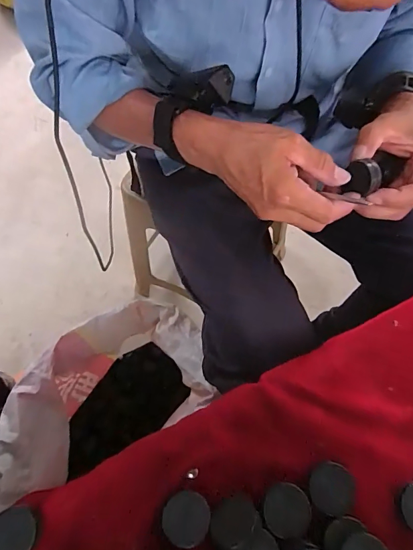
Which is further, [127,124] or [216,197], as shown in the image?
[216,197]

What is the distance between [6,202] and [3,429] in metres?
0.974

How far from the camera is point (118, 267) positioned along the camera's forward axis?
1147 mm

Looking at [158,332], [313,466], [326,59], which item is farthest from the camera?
[158,332]

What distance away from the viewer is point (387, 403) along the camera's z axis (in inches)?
11.80

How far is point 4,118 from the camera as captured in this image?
1.444 meters

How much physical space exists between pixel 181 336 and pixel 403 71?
47.4cm

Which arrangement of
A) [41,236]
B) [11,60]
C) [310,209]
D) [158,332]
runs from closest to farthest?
[310,209] < [158,332] < [41,236] < [11,60]

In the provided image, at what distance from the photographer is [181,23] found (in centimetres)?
39.6

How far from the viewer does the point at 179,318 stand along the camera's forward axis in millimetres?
626

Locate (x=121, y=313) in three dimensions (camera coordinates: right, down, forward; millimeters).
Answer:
(-137, 62, 616)

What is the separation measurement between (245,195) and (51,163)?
48.76 inches

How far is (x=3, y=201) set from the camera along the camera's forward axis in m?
1.318

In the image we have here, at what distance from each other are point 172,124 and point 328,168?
0.155m

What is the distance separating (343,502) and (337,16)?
455mm

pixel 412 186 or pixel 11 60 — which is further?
pixel 11 60

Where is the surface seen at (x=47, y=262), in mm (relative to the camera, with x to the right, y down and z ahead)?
(-485, -38, 1168)

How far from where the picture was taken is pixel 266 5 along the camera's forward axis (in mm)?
358

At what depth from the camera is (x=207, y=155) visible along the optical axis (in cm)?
35.4

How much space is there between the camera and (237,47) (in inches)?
15.74

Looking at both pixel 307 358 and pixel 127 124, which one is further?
pixel 127 124

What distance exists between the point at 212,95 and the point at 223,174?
82mm

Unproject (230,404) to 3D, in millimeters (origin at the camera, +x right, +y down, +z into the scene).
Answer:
(20, 105, 304)
